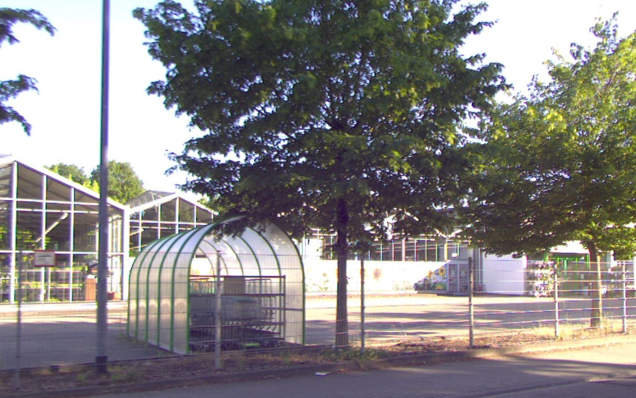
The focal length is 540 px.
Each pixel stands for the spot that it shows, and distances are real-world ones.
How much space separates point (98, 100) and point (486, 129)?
8975 millimetres

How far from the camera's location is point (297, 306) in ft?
33.7

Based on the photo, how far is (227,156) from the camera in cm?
909

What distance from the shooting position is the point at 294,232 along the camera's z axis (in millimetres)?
11190

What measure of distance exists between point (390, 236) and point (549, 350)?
3985mm

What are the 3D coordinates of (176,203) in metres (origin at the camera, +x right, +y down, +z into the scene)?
(-7.46, 0.27, 28.53)

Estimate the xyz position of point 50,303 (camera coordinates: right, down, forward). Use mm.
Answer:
(-9647, 3633, 19320)

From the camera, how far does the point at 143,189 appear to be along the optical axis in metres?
29.7

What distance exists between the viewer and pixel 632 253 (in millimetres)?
14533

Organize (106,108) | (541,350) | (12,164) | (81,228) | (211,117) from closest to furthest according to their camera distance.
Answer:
(106,108), (211,117), (541,350), (12,164), (81,228)

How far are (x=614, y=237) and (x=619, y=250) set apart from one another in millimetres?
2988

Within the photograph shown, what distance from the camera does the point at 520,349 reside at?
33.5 feet

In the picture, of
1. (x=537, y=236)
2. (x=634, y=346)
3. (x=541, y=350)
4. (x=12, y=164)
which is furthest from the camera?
(x=12, y=164)

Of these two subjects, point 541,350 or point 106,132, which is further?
point 541,350

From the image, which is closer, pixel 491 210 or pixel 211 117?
pixel 211 117

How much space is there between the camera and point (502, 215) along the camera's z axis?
12454 mm

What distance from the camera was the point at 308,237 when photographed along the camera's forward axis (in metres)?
11.3

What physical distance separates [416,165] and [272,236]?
3764 mm

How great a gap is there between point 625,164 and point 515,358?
5415 mm

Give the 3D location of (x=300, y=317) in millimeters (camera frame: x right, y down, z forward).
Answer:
(-329, 2158, 10115)

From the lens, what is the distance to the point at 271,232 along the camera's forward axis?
12.1 metres

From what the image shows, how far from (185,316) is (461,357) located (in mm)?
4718

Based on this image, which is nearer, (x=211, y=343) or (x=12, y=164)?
(x=211, y=343)
